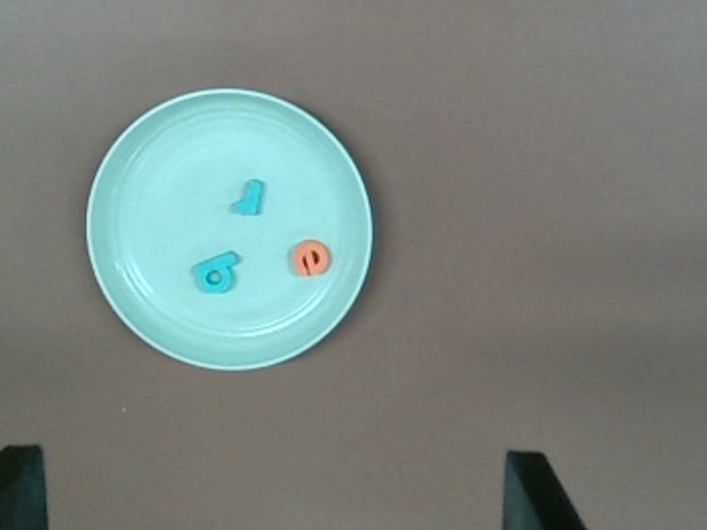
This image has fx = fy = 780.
[request] Judging by the image, how wide do you think the green plate at (x=139, y=232) is?
[reply] 200 mm.
